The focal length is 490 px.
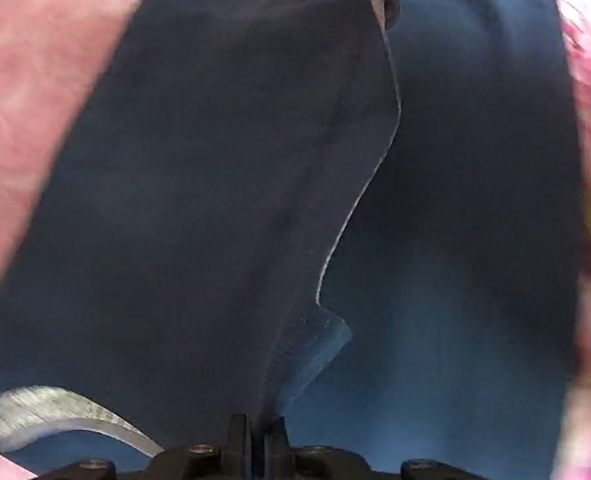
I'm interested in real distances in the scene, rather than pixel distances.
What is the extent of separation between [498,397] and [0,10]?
0.714 meters

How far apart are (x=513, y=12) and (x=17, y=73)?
457 mm

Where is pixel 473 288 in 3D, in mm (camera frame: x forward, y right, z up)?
(247, 92, -23)

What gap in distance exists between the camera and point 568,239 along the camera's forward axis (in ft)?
0.829

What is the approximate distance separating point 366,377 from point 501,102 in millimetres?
195

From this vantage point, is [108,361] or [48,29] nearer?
[108,361]

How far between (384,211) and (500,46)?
0.164m

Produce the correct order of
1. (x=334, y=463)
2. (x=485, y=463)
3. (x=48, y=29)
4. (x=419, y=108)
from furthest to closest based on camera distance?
(x=48, y=29) > (x=419, y=108) > (x=485, y=463) > (x=334, y=463)

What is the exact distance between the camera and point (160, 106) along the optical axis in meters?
0.343

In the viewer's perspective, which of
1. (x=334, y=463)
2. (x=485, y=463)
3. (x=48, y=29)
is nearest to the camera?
(x=334, y=463)

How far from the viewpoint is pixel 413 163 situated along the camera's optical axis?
0.283 metres

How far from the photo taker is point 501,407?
221 mm

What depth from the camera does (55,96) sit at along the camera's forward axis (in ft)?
1.297

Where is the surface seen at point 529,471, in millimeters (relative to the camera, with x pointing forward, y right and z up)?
(205, 116, -107)

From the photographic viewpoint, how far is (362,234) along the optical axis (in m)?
0.268

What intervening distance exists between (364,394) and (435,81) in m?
0.204

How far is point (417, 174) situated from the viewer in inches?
11.02

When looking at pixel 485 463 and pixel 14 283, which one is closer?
pixel 485 463

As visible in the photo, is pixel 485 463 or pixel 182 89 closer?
pixel 485 463

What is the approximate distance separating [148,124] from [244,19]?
0.109 m

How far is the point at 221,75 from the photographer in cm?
33.5

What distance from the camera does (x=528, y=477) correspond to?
204 millimetres

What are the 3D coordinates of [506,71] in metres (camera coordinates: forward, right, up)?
(0.305, 0.142, 0.118)
